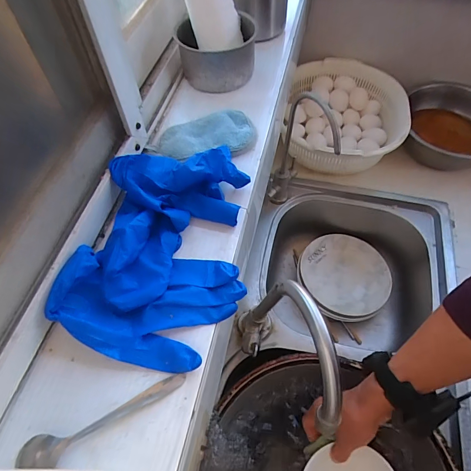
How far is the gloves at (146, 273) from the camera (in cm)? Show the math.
Opposite edges: (146, 153), (146, 368)
Actual span ≈ 19.6 cm
Apparent span = 368 - 153 = 215 px
Focal length ≈ 340 px
Distance from the camera = focal length * actual span / apparent span = 340 * 19.6 / 215 = 31.0 cm
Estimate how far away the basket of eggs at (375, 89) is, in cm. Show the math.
Opposite edges: (289, 102), (408, 102)
Actual span ≈ 27.4 cm
Apparent span = 408 - 289 = 119 px
Distance from the camera = focal length * actual span / apparent span = 340 * 27.4 / 119 = 78.3 cm
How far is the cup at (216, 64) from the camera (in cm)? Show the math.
Opposite edges: (174, 36), (254, 36)
Actual span ≈ 10.9 cm
Apparent span = 254 - 174 = 80 px
Distance from the camera = focal length * actual span / apparent span = 340 * 10.9 / 80 = 46.3 cm
